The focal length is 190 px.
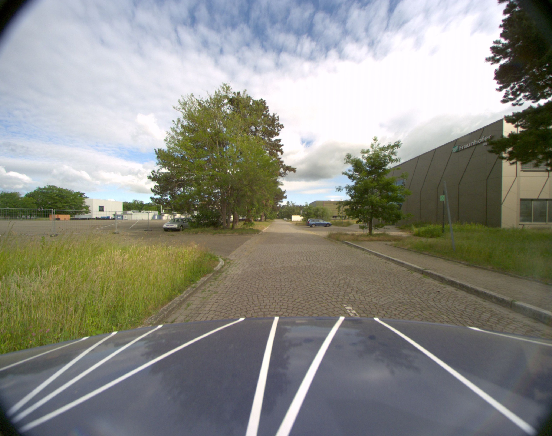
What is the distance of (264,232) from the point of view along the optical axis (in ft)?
77.2

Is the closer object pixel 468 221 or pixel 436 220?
pixel 468 221

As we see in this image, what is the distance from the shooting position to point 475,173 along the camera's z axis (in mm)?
18932

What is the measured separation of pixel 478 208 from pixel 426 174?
812cm

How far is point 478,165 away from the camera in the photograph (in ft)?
61.2

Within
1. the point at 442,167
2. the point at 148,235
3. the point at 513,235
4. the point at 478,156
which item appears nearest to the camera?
the point at 513,235

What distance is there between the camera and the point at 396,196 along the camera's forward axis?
1228 cm

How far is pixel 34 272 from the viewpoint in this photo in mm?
3400

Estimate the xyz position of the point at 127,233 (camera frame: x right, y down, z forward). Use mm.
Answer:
(-14285, 1267, 18542)

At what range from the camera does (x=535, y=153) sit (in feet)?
25.5

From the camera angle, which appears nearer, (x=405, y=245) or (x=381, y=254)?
(x=381, y=254)

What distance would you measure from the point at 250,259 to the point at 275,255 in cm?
126

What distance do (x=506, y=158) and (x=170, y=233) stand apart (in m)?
23.4

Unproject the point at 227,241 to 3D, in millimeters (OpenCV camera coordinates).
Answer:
(-3465, 1489, 13479)

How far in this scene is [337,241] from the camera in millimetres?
14231

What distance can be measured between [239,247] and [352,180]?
10.8m

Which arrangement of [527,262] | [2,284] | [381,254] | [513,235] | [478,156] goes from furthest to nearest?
[478,156] → [513,235] → [381,254] → [527,262] → [2,284]

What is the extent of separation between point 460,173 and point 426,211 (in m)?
6.11

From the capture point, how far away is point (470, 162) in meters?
19.5

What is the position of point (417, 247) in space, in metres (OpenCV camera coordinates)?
(6.00, 1.19, 8.29)

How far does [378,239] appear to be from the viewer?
513 inches

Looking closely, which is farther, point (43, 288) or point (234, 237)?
point (234, 237)

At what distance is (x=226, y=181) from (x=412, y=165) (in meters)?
26.7
